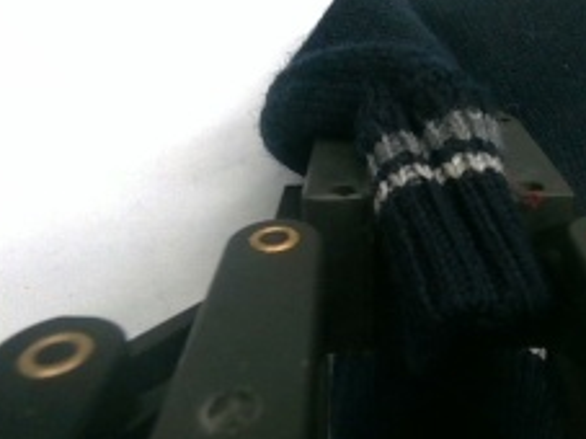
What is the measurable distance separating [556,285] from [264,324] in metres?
0.042

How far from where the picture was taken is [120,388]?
0.066m

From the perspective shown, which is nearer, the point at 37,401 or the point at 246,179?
the point at 37,401

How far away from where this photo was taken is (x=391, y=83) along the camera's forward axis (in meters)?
0.102

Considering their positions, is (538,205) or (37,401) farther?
(538,205)

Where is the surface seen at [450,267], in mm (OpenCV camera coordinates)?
(22, 7, 77)

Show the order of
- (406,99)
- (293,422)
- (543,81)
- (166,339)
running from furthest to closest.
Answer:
(543,81), (406,99), (166,339), (293,422)

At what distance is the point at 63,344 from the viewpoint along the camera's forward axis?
0.228ft

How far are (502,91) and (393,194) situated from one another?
86mm

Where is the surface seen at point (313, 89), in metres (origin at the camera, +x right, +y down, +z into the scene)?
(0.004, -0.025, 0.108)

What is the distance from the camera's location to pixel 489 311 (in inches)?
2.98

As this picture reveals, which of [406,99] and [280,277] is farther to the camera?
[406,99]

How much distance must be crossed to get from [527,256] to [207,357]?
0.151ft

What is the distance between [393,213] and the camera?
3.31 inches

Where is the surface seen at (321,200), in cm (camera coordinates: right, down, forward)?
(0.5, -0.3, 8.6)

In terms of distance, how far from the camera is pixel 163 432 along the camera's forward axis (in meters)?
0.052

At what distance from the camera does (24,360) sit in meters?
0.067

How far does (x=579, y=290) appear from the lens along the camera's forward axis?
68 mm

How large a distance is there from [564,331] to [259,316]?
43mm

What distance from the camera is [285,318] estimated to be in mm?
64

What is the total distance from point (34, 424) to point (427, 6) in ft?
0.444

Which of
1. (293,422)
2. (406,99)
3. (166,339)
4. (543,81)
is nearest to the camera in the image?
(293,422)
